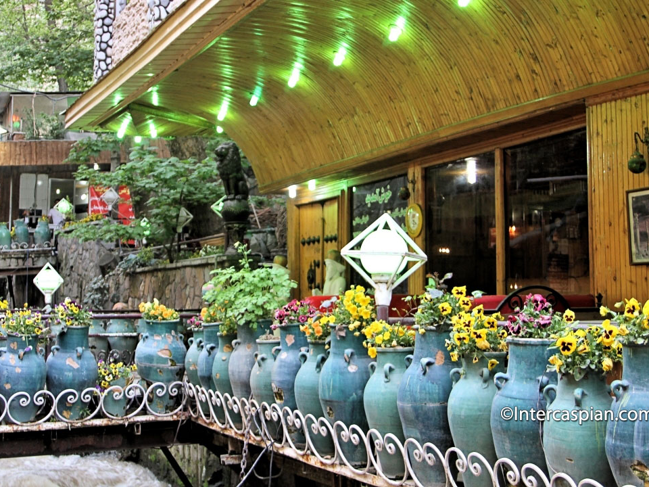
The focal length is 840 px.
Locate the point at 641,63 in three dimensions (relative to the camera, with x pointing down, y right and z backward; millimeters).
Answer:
(-1507, 2646, -7152)

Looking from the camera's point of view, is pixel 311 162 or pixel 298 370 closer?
pixel 298 370

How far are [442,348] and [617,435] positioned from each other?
1.34 m

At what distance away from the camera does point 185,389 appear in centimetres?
788

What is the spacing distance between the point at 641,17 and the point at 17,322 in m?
5.95

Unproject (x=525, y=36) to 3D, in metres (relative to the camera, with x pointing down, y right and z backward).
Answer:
(-1.94, 1.88, -7.94)

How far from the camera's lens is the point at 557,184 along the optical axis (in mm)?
8553

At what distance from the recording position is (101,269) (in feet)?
71.1

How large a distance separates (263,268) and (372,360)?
1929 mm

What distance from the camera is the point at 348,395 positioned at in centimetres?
519

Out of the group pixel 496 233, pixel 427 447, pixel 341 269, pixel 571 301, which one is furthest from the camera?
pixel 341 269

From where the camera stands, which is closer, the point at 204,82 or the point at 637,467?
the point at 637,467

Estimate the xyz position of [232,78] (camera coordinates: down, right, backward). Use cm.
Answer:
(-214, -120, -1085)

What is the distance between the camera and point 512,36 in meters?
8.06

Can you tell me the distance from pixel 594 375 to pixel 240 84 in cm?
825

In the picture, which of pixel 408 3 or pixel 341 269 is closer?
pixel 408 3

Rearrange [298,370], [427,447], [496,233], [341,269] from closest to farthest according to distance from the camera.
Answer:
[427,447], [298,370], [496,233], [341,269]

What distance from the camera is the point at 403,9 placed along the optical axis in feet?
27.1

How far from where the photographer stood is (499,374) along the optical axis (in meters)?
4.05

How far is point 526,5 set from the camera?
7584mm

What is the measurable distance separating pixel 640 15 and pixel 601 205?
5.72 feet

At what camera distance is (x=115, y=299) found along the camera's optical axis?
19.9 meters

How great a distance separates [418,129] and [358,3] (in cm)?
218
